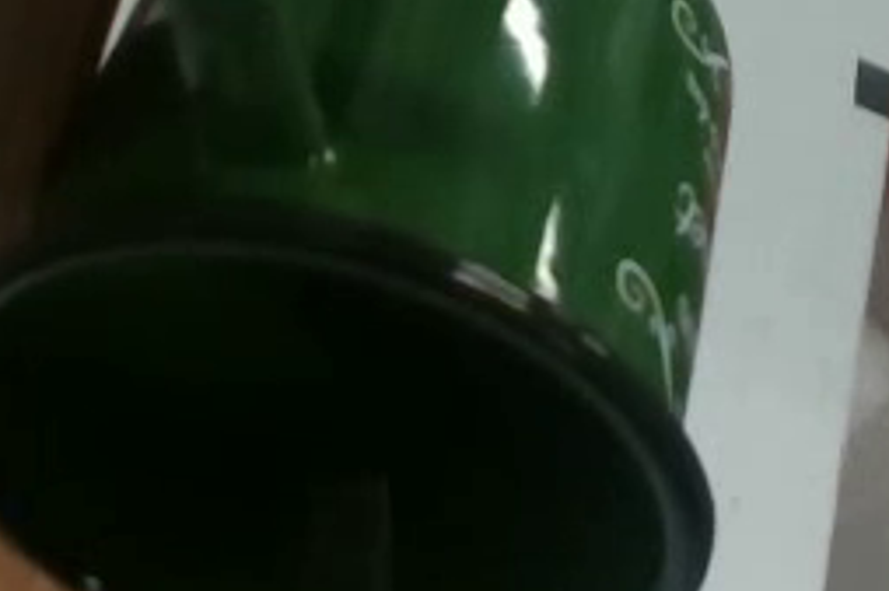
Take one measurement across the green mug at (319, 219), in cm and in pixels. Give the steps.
Actual span ≈ 7.3 cm
Edges: (93, 98), (679, 412)
Span in the image = sqrt((679 - 93)^2 + (412 - 98)^2) = 665 px
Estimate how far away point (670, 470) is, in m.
0.219
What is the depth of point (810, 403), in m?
0.547
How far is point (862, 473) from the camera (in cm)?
122.9
